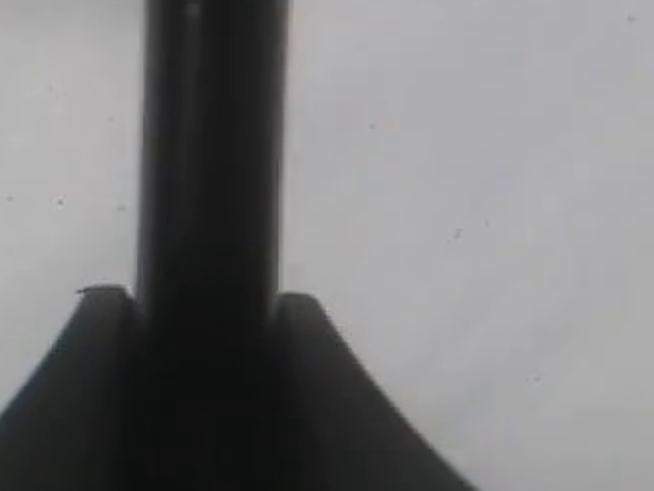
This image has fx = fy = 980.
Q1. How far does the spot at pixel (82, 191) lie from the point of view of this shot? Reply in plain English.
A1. The spot at pixel (82, 191) has a depth from the camera of 7.7 in.

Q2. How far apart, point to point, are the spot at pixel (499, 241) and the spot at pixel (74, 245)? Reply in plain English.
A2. The spot at pixel (74, 245) lies at a distance from the spot at pixel (499, 241) of about 4.1 in.

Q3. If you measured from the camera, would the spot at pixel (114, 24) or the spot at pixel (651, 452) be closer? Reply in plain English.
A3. When the spot at pixel (114, 24) and the spot at pixel (651, 452) are compared by distance to the camera, the closer is the spot at pixel (114, 24).

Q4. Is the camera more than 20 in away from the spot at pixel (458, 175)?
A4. no

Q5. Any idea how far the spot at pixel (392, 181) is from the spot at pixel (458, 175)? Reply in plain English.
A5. The straight-line distance between the spot at pixel (392, 181) and the spot at pixel (458, 175) is 0.7 in.

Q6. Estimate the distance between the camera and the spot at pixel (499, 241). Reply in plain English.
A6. The spot at pixel (499, 241) appears at a camera distance of 9.7 in.

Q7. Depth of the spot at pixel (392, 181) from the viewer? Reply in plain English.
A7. The spot at pixel (392, 181) is at a depth of 8.9 in.

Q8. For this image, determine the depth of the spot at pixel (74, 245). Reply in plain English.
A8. Looking through the camera, the spot at pixel (74, 245) is about 8.0 in away.

